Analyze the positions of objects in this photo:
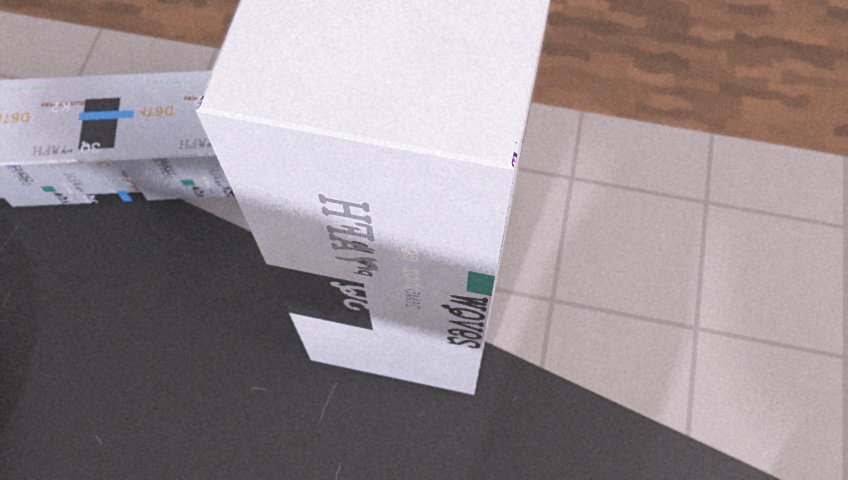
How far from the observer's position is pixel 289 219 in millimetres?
201

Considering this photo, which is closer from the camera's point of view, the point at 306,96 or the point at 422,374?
the point at 306,96

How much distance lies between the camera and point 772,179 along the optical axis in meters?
0.350

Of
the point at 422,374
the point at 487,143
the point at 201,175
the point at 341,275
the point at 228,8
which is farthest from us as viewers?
the point at 228,8

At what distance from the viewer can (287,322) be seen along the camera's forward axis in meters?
0.325

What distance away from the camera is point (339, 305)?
9.91 inches

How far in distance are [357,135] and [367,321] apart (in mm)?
110

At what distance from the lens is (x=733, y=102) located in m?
1.439

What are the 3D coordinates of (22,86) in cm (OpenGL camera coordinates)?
(-16.1, 6.2, -33.2)

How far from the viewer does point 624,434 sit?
0.305 m

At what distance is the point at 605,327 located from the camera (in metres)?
0.323

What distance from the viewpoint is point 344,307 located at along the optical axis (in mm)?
252

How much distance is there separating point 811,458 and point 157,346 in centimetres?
24.9

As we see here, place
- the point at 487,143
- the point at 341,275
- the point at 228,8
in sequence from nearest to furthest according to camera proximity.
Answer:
the point at 487,143
the point at 341,275
the point at 228,8

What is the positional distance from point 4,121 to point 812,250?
0.327 metres

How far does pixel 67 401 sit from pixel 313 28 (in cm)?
20.9

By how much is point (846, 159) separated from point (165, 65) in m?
0.304

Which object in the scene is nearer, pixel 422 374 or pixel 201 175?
pixel 422 374

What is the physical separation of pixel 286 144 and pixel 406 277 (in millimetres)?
64

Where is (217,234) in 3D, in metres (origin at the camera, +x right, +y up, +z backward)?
(-0.085, 0.002, -0.342)

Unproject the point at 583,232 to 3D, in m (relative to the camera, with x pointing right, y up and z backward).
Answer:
(0.066, 0.003, -0.341)

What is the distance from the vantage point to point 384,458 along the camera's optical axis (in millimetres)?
302

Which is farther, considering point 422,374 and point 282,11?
point 422,374
